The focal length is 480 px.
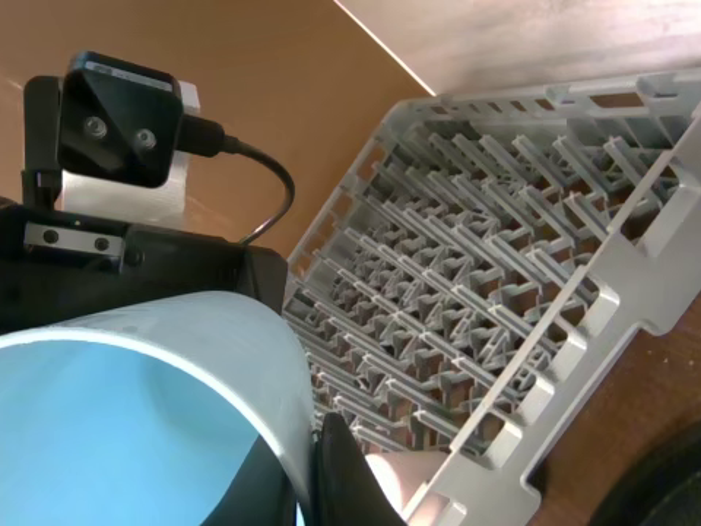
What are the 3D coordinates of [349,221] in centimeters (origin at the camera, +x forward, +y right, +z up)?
(77.1, -0.3, 6.7)

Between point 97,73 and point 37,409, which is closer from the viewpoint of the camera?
point 37,409

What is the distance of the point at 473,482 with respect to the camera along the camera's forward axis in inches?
13.91

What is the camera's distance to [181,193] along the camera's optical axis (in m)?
0.208

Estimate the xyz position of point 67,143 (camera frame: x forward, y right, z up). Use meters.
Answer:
(0.178, -0.113, 0.047)

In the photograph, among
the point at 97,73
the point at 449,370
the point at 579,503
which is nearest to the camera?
the point at 97,73

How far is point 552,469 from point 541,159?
293 millimetres

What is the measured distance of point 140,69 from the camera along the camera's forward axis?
0.180 m

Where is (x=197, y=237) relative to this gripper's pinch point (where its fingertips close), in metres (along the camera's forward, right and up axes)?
(0.112, -0.059, 0.046)

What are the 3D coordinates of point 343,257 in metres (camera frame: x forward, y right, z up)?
(0.780, -0.012, 0.008)

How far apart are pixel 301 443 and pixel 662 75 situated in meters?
0.431

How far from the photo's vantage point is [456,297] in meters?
0.518

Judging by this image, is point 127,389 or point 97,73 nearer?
point 127,389

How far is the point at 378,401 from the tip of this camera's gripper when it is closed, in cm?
49.0

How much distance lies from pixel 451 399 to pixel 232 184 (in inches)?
20.53

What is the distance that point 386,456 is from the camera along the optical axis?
0.386 meters

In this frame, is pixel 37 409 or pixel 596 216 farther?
pixel 596 216

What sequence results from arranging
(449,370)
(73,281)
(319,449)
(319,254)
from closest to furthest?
(319,449) → (73,281) → (449,370) → (319,254)

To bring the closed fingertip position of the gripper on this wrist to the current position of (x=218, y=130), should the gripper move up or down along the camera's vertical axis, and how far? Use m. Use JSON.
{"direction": "up", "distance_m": 0.092}

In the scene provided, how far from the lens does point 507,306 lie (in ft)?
1.639

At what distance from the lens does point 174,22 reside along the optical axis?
71.3 cm

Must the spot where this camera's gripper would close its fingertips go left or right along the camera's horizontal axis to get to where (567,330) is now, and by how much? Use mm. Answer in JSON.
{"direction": "right", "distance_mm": 165}

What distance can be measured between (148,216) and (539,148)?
1.500ft

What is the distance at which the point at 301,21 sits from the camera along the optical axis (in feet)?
2.559

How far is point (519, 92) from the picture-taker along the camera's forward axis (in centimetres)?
51.7

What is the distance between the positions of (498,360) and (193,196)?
1.851 ft

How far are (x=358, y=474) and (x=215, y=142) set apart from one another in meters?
0.169
